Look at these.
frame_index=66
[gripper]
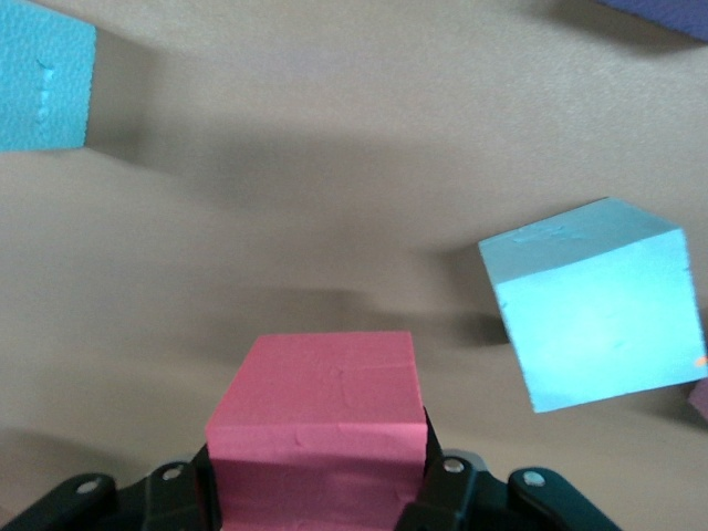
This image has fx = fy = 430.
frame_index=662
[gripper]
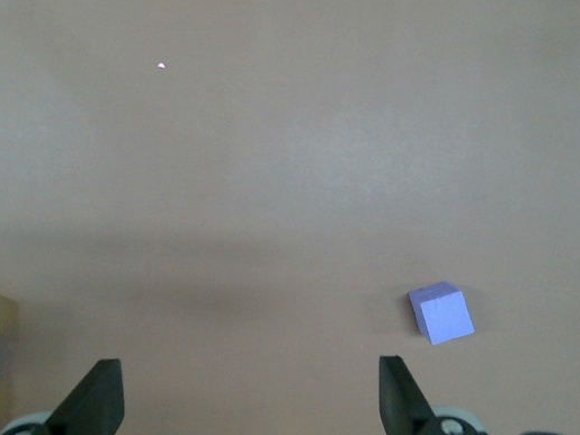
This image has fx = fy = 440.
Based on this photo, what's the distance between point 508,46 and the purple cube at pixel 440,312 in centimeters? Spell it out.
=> Thirty-nine centimetres.
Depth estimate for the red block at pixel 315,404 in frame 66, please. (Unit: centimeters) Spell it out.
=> Twelve centimetres.
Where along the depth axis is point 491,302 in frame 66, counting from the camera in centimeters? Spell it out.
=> Twenty-one centimetres.
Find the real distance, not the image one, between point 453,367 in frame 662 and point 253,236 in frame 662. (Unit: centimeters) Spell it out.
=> Thirty-five centimetres.
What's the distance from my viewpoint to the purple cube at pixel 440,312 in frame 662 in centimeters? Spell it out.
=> Fifty-eight centimetres.
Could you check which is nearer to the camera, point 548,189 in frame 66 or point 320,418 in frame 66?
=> Point 320,418 in frame 66.
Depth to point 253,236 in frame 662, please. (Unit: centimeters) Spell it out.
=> Sixty-four centimetres.
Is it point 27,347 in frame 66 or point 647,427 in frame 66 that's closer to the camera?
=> Point 647,427 in frame 66.
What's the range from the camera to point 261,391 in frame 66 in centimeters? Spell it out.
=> Thirteen centimetres.
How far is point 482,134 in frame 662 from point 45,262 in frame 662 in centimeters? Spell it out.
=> Sixty-seven centimetres.
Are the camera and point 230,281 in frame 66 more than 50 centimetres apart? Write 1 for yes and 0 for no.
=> 0
